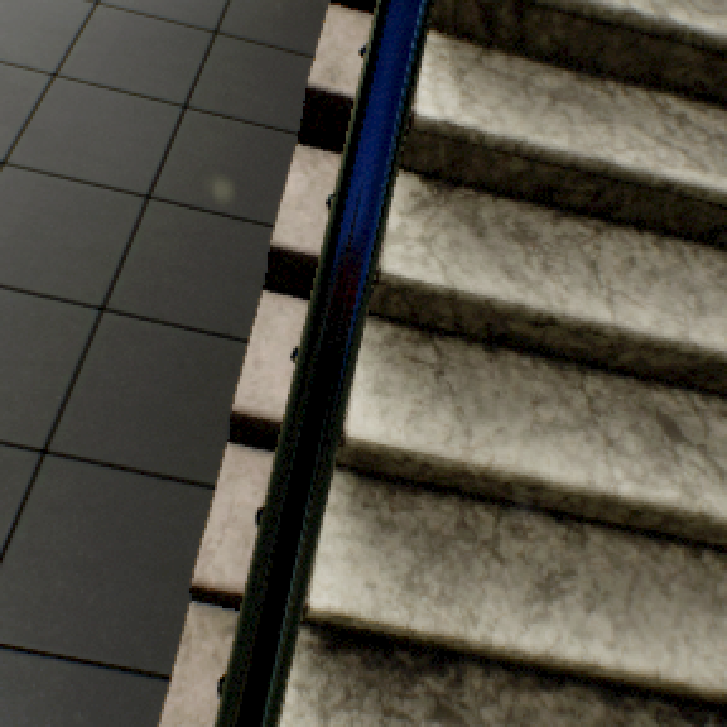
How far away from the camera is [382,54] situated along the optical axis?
0.86 meters

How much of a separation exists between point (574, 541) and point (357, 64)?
3.73 feet

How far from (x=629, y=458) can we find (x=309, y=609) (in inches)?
29.0

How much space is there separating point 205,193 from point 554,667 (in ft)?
6.25

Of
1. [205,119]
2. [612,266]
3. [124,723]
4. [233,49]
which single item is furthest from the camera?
[233,49]

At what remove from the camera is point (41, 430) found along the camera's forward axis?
2.23 m

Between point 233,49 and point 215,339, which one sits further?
point 233,49

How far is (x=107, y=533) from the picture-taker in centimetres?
212

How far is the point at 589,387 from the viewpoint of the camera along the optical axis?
181 cm

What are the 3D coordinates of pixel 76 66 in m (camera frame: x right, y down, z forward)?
(-1.11, -1.15, 3.05)

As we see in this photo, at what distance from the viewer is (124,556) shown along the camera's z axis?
2.10 metres

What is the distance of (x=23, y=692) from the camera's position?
189 centimetres

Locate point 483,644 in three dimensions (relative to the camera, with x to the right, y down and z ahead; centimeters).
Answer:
(24, 55, 163)

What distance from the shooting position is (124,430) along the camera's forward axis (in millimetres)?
2282

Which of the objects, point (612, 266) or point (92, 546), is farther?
point (92, 546)

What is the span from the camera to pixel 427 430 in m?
1.66

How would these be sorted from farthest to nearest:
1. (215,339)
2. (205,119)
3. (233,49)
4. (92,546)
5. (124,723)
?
(233,49) > (205,119) > (215,339) > (92,546) > (124,723)

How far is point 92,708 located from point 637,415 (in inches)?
55.5

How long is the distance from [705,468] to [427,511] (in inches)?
23.7

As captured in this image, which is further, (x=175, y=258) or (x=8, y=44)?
(x=8, y=44)

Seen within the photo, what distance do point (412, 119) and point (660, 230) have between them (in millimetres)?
653

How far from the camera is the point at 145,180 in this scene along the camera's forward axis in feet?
9.20

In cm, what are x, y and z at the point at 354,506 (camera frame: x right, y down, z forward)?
(-2, 30, 173)
